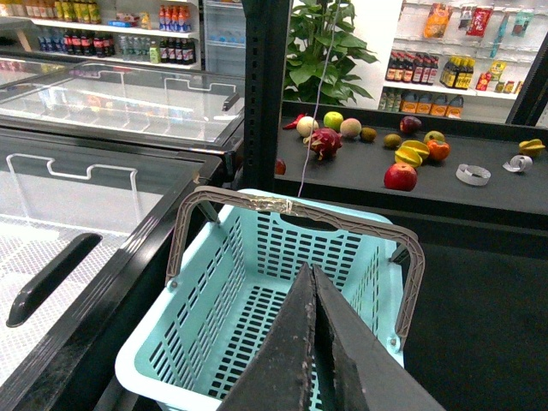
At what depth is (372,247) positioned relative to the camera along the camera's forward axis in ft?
1.948

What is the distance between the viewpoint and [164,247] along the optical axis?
55.2 cm

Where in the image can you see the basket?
(241, 282)

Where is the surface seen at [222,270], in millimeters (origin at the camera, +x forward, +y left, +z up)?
(561, 85, -99)

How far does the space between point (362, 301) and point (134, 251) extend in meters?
0.376

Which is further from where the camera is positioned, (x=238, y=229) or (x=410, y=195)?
(x=410, y=195)

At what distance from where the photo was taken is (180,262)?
0.415 meters

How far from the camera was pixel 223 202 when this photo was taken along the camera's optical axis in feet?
1.319

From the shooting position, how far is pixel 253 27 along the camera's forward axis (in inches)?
26.51

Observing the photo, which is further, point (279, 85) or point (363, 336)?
point (279, 85)

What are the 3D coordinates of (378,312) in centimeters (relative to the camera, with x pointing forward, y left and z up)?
(45.2, -13.9, -13.7)

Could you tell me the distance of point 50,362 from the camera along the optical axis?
1.206ft

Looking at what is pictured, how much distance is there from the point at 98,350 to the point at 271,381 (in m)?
0.425

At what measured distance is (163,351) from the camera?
1.340 ft

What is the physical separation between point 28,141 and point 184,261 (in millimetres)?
675

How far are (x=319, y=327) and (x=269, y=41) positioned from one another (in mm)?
723

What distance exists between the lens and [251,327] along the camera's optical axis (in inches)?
23.82

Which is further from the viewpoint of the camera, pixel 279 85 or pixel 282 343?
pixel 279 85
